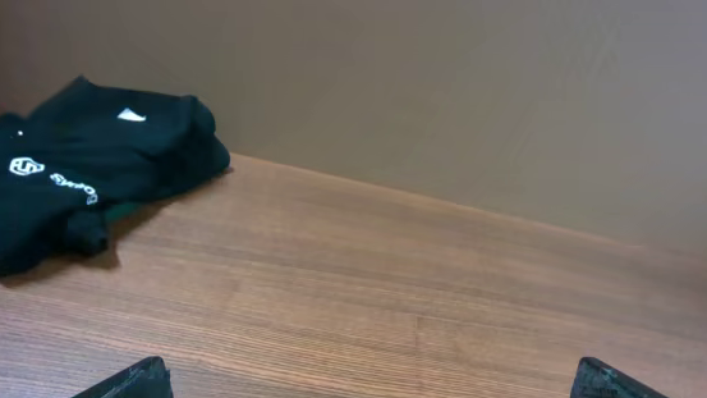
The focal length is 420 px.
Prompt: Along the gripper's pointing direction, would the cloth at (114,147) lie beyond a 23cm advance? Write 1 for yes and 0 for no.
Response: 1

Prompt: You're trying to reach the cloth at (114,147). Move left or right?
Response: Left.

